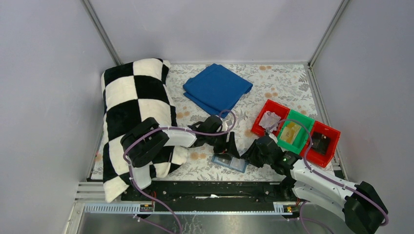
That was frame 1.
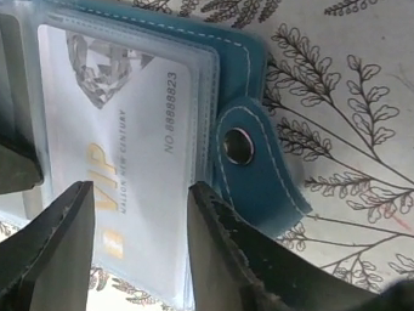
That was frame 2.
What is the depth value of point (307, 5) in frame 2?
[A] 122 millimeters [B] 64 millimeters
A
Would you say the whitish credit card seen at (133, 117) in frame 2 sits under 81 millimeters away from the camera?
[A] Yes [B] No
B
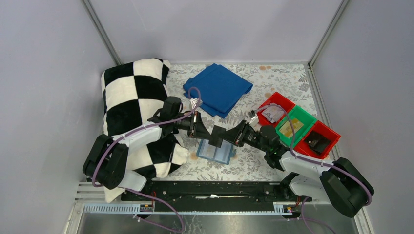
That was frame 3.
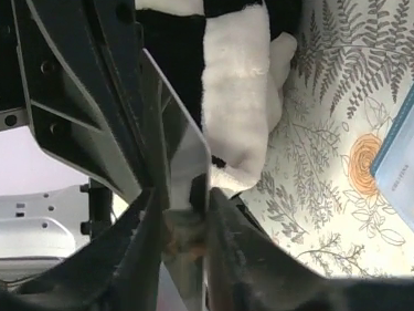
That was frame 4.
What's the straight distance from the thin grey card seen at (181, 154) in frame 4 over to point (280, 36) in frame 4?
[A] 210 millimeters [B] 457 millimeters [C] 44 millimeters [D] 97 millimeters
A
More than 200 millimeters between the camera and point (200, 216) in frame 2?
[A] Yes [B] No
B
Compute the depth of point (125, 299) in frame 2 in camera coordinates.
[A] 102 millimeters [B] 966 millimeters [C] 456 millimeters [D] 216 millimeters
D
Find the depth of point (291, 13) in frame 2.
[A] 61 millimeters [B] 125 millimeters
B
